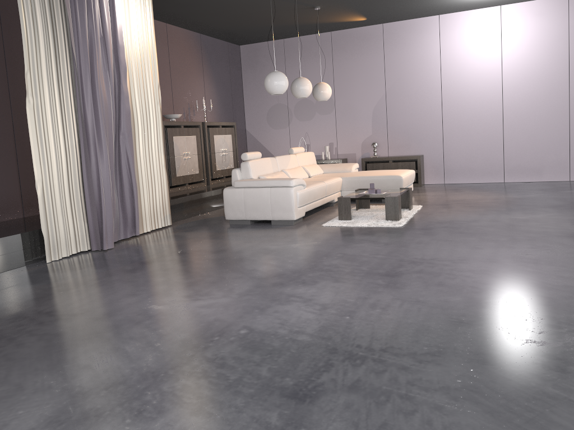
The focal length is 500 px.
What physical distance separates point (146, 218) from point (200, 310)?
3073 mm

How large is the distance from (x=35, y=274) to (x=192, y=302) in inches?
72.1

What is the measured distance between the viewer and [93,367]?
2285mm

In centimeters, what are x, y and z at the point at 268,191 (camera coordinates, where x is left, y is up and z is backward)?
(22, -1, -577)

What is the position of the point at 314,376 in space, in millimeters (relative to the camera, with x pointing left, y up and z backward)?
(-115, -772, -2058)

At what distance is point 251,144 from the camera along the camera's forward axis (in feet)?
34.5

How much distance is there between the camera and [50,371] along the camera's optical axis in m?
2.27

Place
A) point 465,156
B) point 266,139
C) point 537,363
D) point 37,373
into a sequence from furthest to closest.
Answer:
point 266,139
point 465,156
point 37,373
point 537,363

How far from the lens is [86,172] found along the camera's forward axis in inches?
191

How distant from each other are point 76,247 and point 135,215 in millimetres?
728

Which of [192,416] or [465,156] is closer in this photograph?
[192,416]

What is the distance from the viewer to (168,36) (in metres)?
8.15

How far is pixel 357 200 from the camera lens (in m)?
6.45

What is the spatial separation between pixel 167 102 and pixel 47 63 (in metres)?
3.55

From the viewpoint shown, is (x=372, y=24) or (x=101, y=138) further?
(x=372, y=24)

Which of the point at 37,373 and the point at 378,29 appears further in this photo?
the point at 378,29

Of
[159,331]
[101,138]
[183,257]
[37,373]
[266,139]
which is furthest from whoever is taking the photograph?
[266,139]

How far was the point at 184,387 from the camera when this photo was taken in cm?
204

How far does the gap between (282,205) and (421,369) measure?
12.3ft

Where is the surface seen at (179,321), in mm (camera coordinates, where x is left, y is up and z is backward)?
(612, -742, -2817)

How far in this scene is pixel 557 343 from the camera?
2.22 metres

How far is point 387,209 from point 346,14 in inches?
165

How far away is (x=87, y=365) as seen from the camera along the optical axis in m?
2.30
